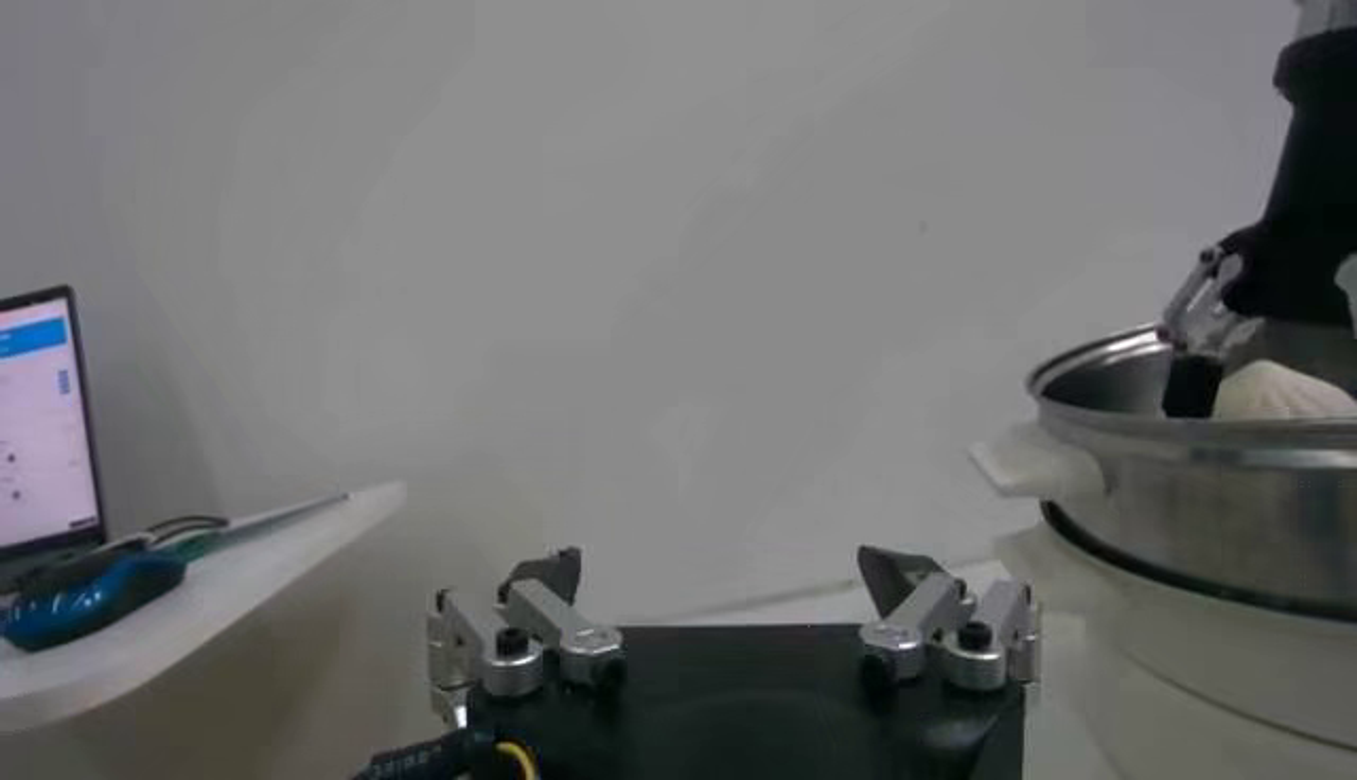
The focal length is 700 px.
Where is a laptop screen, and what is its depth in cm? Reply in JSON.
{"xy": [32, 416], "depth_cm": 61.2}
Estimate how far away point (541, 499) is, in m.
0.694
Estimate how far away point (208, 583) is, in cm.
41.7
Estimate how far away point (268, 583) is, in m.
0.415
